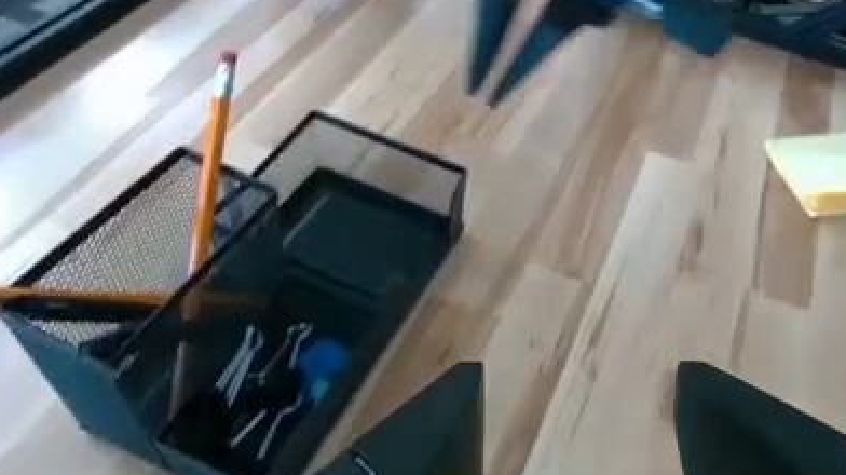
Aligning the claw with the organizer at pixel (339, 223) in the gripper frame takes 13 centimetres left and 6 centimetres down.
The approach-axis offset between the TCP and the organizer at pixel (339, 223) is 32 centimetres.
